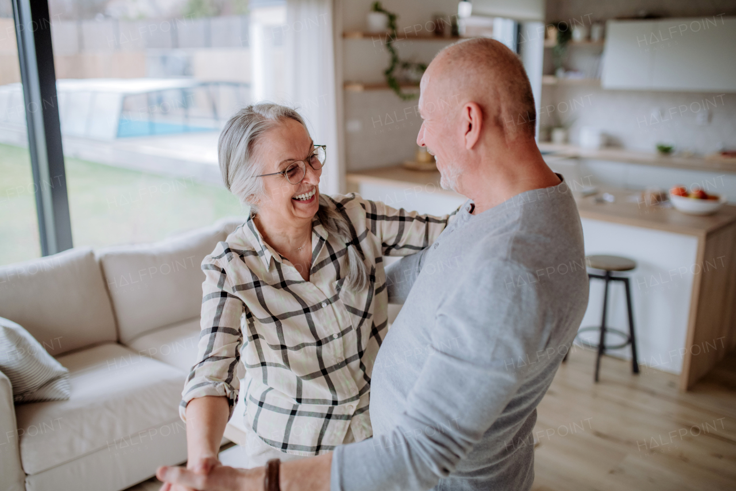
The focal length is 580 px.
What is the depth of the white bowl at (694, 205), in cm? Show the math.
Edges: (670, 201), (726, 202)
Physical span ≈ 30.4 cm
Span in pixels = √((726 - 670)² + (202 - 201)²) = 56 px
Distance = focal length × physical span / span in pixels = 580 × 30.4 / 56 = 314.9 cm
